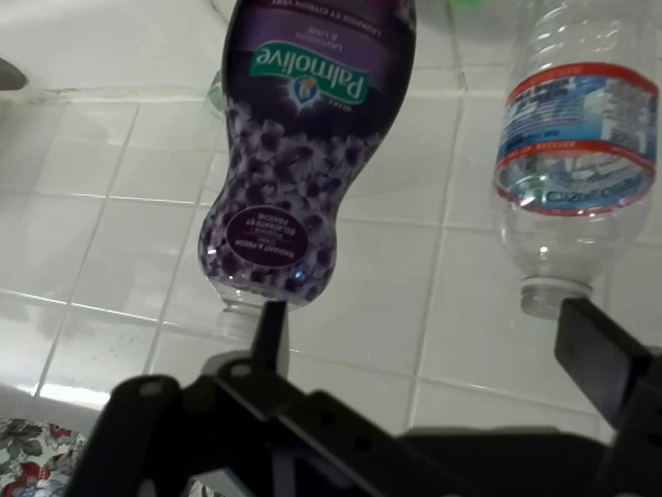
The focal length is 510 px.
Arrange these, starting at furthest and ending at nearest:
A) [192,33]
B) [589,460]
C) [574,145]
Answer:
[192,33], [574,145], [589,460]

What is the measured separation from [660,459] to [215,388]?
0.084m

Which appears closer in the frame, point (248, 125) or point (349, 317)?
point (248, 125)

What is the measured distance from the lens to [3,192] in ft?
1.862

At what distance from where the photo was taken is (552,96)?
0.690 ft

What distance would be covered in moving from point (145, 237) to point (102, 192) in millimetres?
84

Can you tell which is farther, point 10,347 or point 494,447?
point 10,347

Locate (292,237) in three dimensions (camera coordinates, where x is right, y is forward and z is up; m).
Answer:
(-0.018, 0.234, 0.005)

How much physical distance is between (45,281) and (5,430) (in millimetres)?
178

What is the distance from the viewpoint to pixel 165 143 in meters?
0.505

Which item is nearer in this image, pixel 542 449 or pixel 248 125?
pixel 542 449

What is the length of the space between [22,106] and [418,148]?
0.494 m

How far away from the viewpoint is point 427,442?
3.53 inches

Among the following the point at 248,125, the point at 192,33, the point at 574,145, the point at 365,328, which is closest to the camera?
the point at 574,145

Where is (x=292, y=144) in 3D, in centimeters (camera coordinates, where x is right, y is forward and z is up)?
(-1.9, 24.6, 5.1)

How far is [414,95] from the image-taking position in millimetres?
419

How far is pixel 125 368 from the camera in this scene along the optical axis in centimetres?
43.2

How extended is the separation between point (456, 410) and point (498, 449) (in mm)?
251

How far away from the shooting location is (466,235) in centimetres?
36.4

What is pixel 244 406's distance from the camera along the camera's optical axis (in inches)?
4.06

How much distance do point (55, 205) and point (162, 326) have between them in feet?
0.678

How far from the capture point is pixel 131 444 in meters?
0.089

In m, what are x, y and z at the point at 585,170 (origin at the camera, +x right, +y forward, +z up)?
(0.099, 0.198, 0.031)
